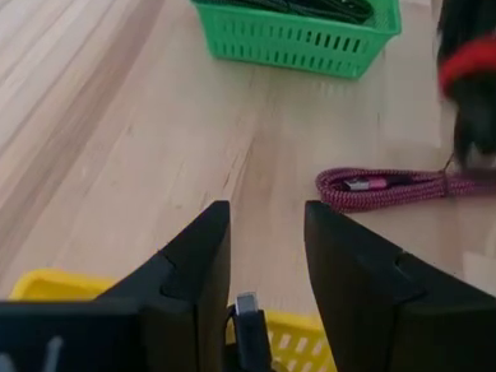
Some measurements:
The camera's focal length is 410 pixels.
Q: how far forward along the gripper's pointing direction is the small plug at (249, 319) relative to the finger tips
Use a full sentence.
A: The remaining forward travel before the fingers are even with the small plug at (249, 319) is 1.1 inches.
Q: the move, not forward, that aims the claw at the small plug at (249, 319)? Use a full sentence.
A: To center the small plug at (249, 319) on the tool axis, the gripper moves 0.2 inches to the left and 2.3 inches down.
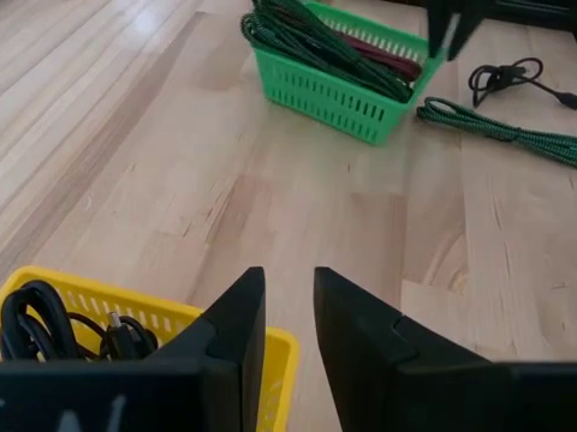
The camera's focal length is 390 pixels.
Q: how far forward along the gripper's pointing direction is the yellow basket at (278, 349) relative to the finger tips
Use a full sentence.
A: The remaining forward travel before the fingers are even with the yellow basket at (278, 349) is 2.3 inches.
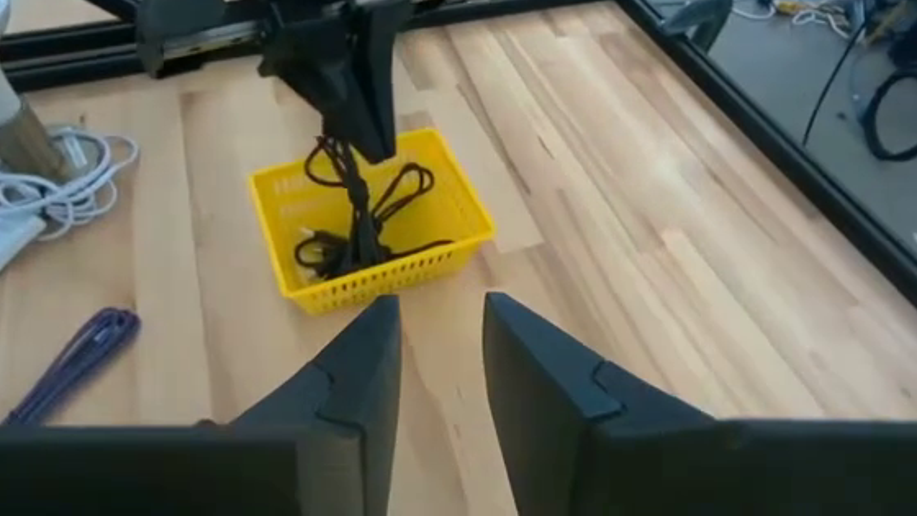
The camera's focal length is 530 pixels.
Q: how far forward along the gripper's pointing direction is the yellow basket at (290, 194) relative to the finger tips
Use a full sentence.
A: The remaining forward travel before the fingers are even with the yellow basket at (290, 194) is 11.9 inches.
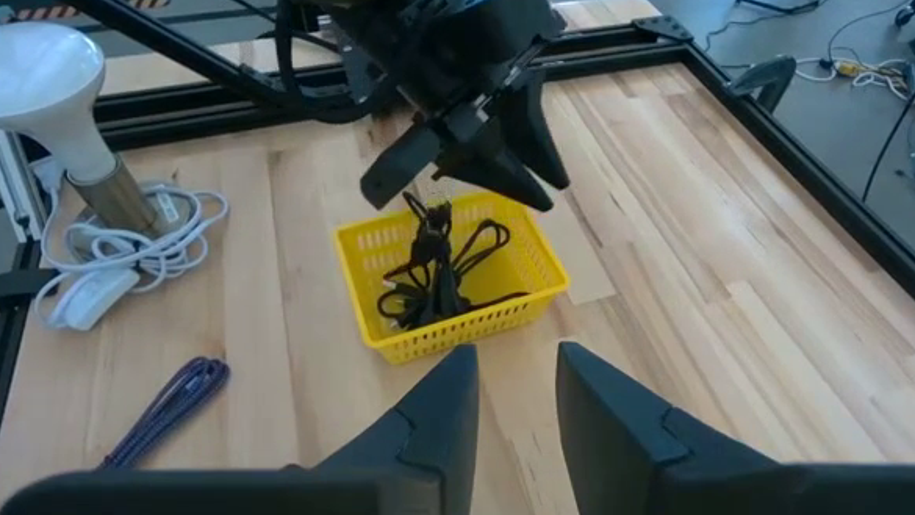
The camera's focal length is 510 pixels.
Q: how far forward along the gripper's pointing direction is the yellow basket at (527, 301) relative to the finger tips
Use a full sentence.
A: The remaining forward travel before the fingers are even with the yellow basket at (527, 301) is 9.3 inches.
